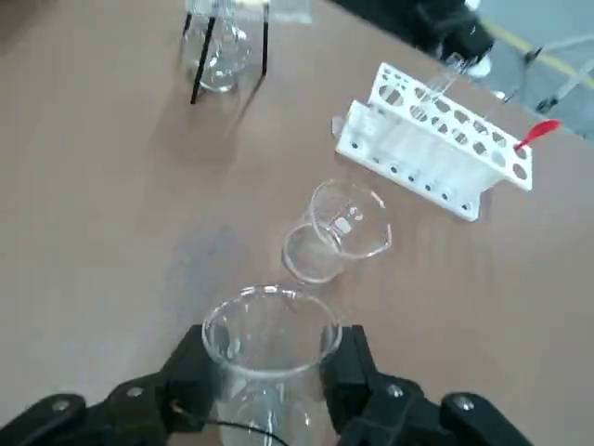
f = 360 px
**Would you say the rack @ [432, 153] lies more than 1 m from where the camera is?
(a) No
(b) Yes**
a

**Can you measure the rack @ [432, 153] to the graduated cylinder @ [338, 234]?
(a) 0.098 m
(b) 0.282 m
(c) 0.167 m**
c

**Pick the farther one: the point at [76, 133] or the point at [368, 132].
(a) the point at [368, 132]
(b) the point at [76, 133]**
a

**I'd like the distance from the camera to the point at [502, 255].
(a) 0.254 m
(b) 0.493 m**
b

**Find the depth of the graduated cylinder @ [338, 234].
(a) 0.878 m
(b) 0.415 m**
b

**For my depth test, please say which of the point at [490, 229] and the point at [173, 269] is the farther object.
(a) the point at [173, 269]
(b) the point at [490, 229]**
b

